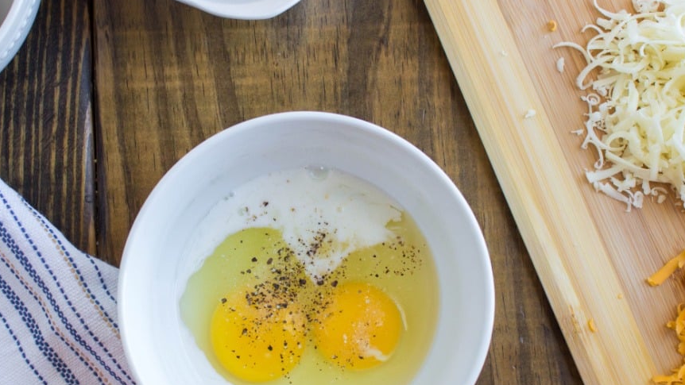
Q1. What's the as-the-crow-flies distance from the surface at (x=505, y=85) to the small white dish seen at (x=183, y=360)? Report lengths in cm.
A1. Approx. 18.0 cm

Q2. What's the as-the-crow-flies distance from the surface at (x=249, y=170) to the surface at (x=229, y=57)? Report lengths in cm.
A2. Approx. 5.9 cm

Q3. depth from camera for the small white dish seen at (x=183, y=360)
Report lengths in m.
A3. Approx. 0.404 m

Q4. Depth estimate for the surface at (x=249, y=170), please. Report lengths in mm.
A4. Approx. 406 mm

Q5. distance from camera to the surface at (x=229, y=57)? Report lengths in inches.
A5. Approx. 17.2 in

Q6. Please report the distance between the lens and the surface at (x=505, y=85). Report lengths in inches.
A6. Approx. 17.3 in

